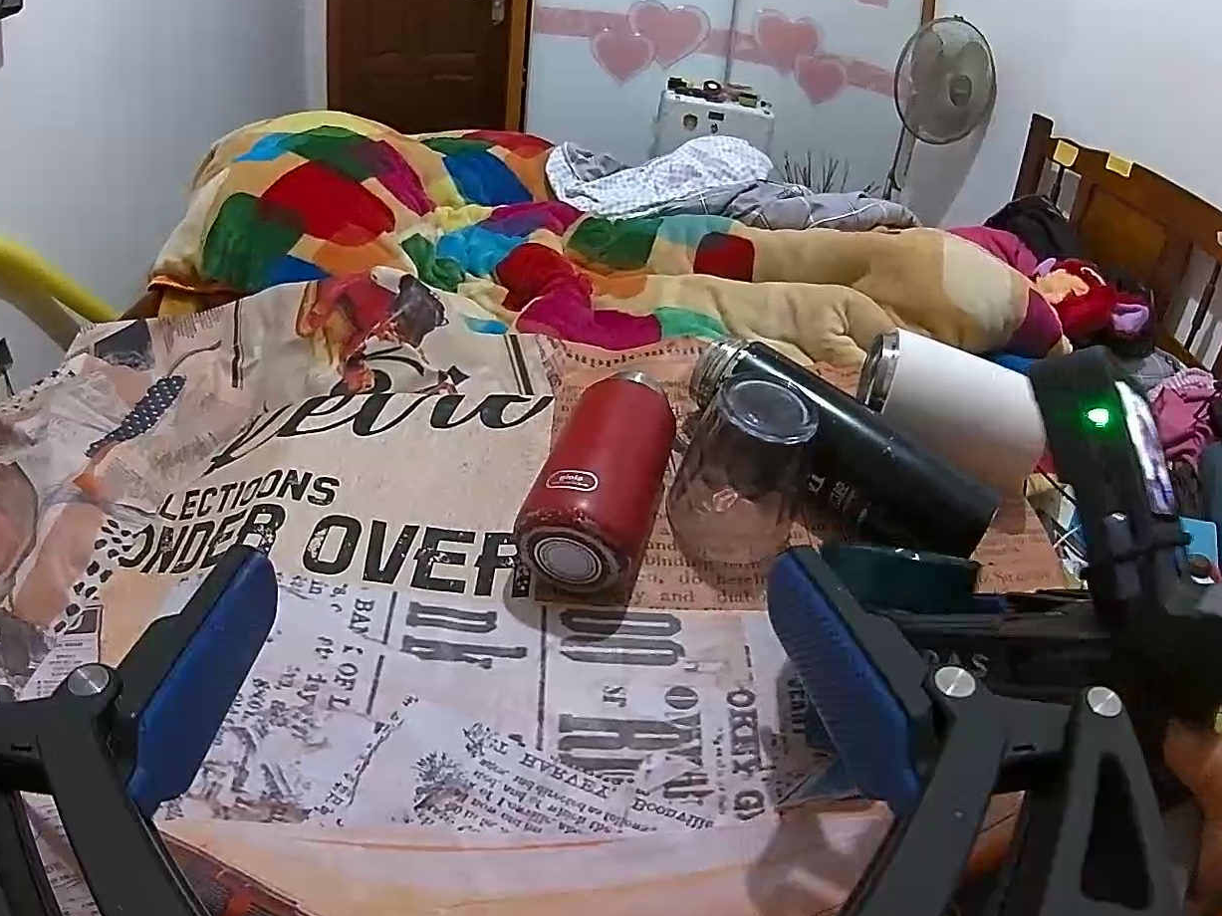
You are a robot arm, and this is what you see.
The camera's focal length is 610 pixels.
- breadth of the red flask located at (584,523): 6.2 cm
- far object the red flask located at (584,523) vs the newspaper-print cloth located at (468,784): the red flask
